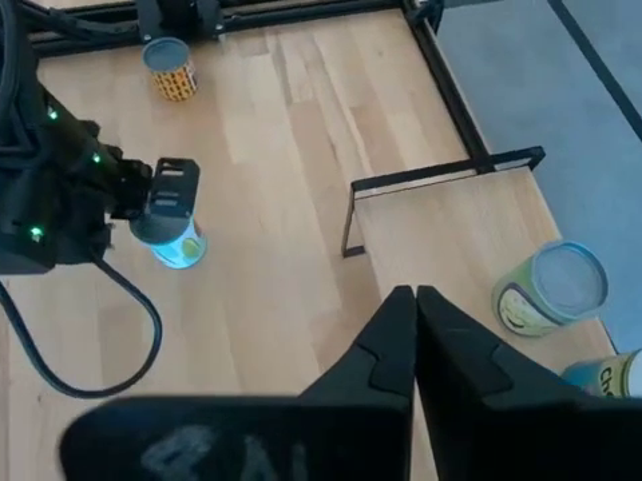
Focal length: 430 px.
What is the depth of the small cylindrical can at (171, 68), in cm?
58.4
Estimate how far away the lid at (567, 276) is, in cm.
31.6
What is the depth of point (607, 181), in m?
1.69
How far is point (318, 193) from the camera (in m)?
0.60
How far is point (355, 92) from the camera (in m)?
0.67
